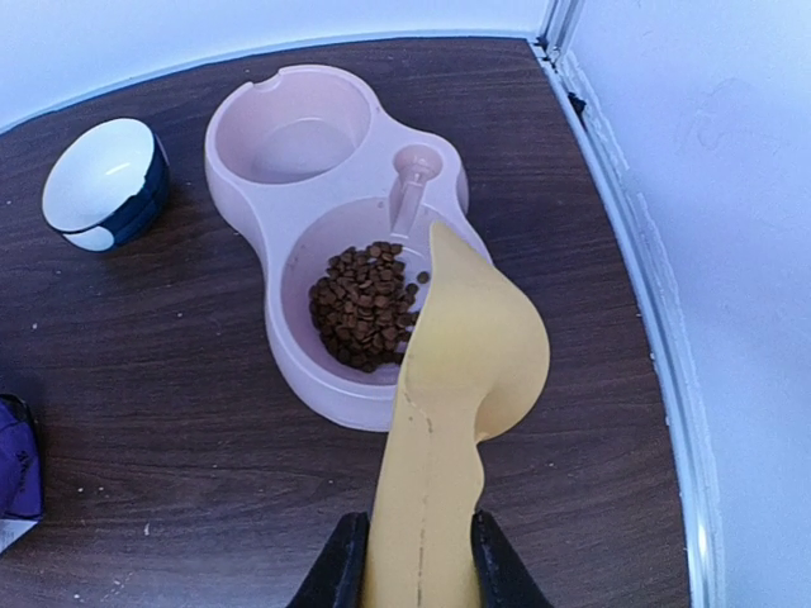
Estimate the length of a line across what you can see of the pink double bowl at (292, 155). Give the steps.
True size ≈ 15.0 cm
Opposite edges: (263, 277), (468, 198)
Size in the image = √((468 - 263)² + (277 - 198)²) = 220 px
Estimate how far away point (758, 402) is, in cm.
24.9
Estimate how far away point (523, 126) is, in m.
0.37
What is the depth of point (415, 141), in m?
0.29
